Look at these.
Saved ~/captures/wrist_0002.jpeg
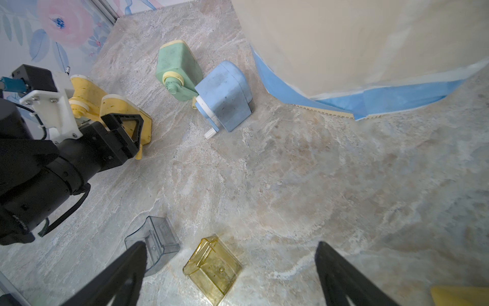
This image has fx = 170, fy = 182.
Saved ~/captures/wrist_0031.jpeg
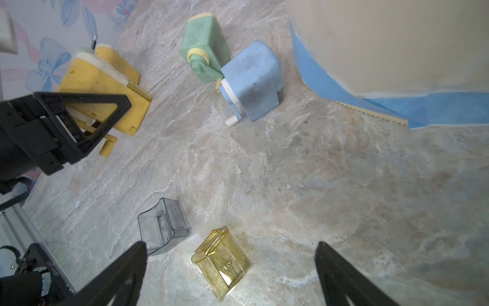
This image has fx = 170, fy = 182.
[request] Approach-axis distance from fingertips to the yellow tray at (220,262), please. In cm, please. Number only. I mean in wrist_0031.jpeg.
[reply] 8.4
